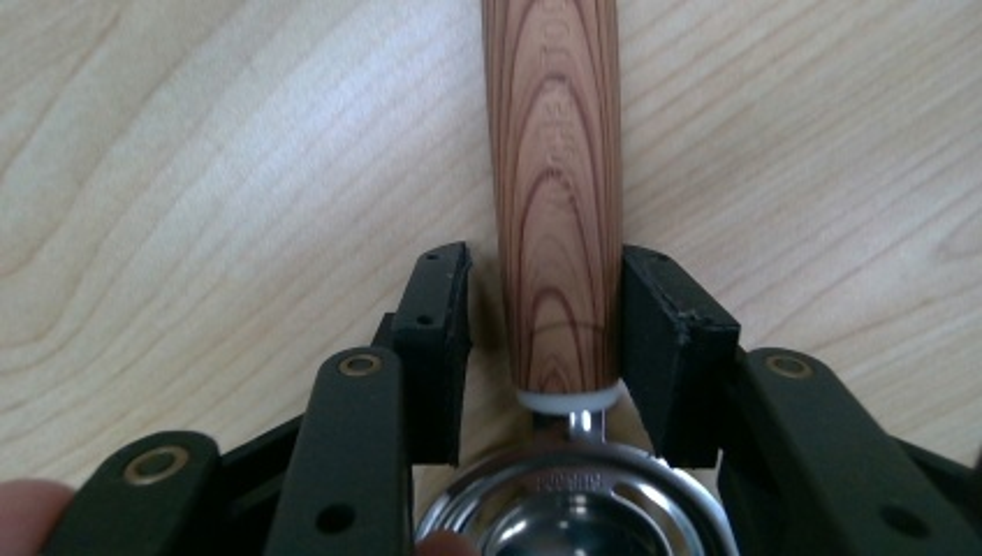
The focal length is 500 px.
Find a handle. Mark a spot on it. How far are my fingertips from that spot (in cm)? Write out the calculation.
Where the fingertips would meet: pixel (533, 311), depth ≈ 11.4 cm
Handle: pixel (550, 38), depth ≈ 7.5 cm
Forward = object depth − fingertip depth = 7.5 − 11.4 = -3.9 cm
Right of the fingertips ≈ -0.1 cm
Down from the fingertips ≈ -4.3 cm
Straight-line distance = √(forward² + right² + down²) = √((-3.9)² + (-0.1)² + (-4.3)²) = 5.8 cm
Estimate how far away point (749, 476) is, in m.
0.066
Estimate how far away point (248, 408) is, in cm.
11.7
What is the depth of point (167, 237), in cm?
10.8
